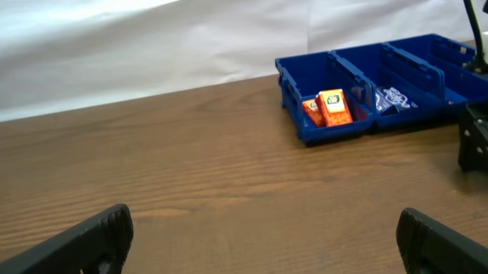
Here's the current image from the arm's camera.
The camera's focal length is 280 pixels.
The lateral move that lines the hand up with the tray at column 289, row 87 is twenty-five millimetres right.
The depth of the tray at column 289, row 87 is four hundred three millimetres.
